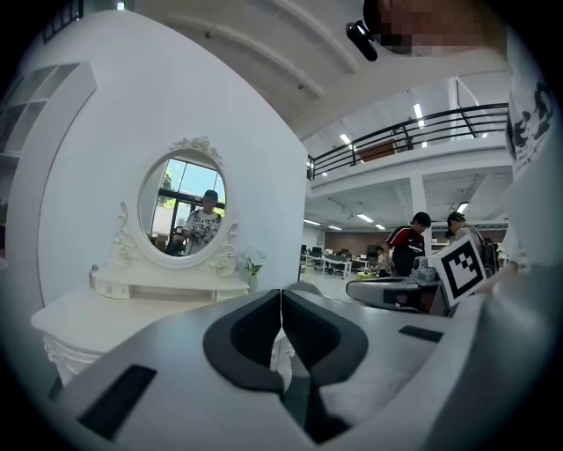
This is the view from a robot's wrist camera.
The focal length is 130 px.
distance from camera to the point at x=236, y=228? I need it in cm. No need to be exact.

~74 centimetres

Say whether the point at x=271, y=192 sits closer to the lens than the point at x=268, y=303 does. Answer yes or no.

No

What distance is the point at x=217, y=166 from the camera at? I need it in cm. No need to be exact.

~68 centimetres

Need depth of the point at x=230, y=108 from the camera. I need it in cm. No need to be exact.

~73 centimetres

Checking: how far is the point at x=210, y=174 from my camera right now? I need it in cm. No need to be exact.

~69 centimetres

camera to the point at x=169, y=166 distance pls
I need it in cm. No need to be exact.

~55 centimetres

